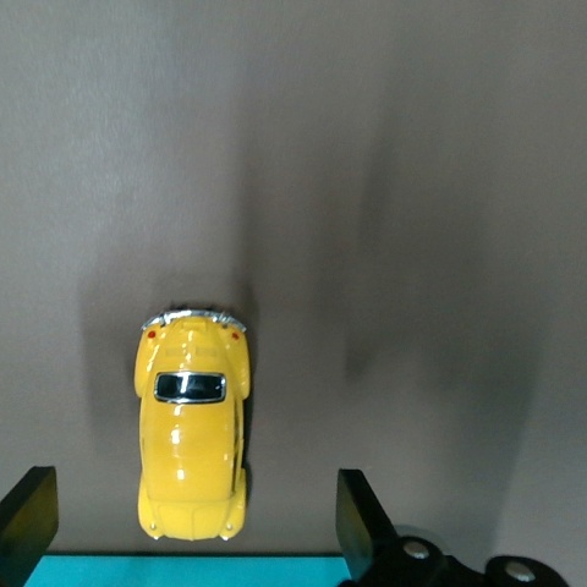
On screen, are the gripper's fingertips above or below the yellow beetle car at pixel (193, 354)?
Below.

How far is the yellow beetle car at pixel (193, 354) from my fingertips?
1.7 in.

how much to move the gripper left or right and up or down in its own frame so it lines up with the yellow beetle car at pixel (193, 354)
Left 0.1 in, then up 1.6 in.

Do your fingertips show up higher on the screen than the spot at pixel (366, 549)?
Yes.

